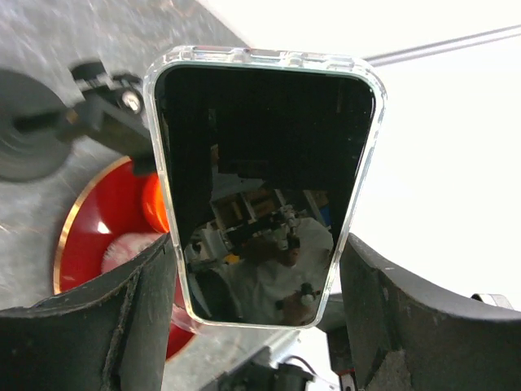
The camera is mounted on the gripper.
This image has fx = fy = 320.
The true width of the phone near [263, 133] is 75 millimetres.
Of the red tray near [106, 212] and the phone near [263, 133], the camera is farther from the red tray.
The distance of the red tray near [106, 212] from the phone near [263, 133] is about 361 millimetres.
